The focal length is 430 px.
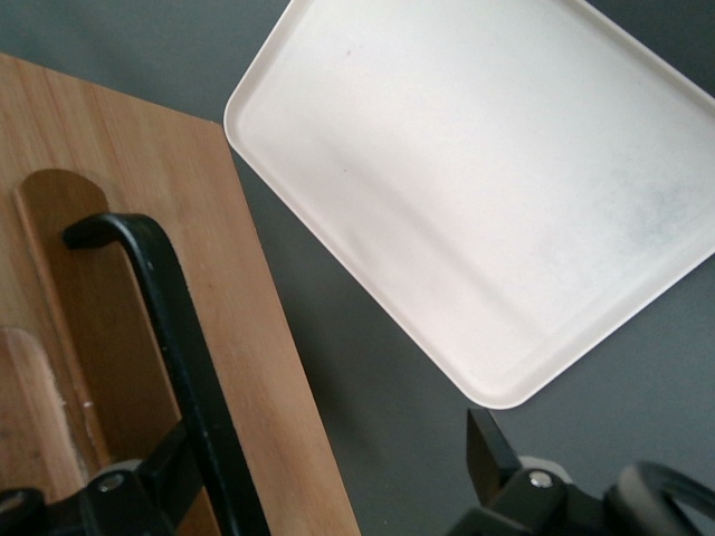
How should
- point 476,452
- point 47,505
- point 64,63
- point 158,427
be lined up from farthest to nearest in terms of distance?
point 64,63 > point 158,427 > point 476,452 > point 47,505

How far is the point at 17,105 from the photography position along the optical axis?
0.16 meters

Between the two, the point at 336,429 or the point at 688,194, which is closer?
the point at 688,194

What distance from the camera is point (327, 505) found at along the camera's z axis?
8.33 inches

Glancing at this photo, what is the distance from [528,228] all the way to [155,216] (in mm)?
267

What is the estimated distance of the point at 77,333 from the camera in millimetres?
137

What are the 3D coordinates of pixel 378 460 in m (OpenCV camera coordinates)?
(0.015, 0.187, 0.416)

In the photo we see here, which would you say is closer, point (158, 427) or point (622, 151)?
point (158, 427)

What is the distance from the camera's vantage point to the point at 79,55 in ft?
1.65

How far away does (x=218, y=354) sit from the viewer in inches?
7.51

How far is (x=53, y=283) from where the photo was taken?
13.6cm

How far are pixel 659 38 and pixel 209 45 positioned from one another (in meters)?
0.39

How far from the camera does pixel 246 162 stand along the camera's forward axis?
43.4 cm

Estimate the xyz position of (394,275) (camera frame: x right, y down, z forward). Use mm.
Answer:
(29, 6, 385)

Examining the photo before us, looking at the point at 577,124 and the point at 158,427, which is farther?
the point at 577,124

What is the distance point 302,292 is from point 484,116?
0.23 meters

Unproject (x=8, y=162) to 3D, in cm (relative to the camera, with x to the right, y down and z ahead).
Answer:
(-12.1, -3.6, 14.6)

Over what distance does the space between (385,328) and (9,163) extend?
302 mm

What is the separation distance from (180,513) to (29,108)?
0.500ft

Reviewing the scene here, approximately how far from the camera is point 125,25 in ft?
1.55

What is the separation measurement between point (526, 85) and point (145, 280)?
313 millimetres

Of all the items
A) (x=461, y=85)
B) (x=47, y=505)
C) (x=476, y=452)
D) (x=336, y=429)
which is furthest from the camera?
(x=336, y=429)

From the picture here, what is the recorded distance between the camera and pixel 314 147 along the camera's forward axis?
0.40 meters
